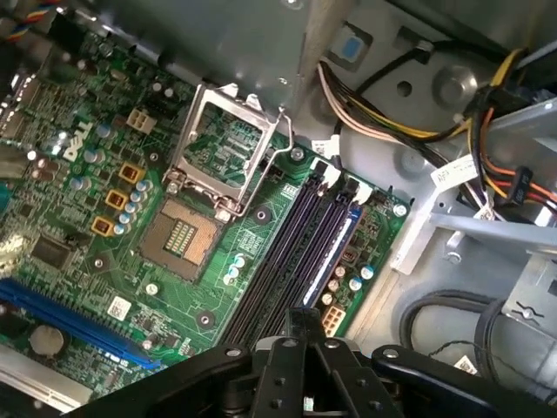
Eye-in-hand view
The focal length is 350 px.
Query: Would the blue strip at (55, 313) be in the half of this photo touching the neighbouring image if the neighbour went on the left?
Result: yes
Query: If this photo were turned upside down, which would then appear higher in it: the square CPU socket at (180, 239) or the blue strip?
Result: the blue strip
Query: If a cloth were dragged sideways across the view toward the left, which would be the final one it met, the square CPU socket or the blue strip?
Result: the blue strip
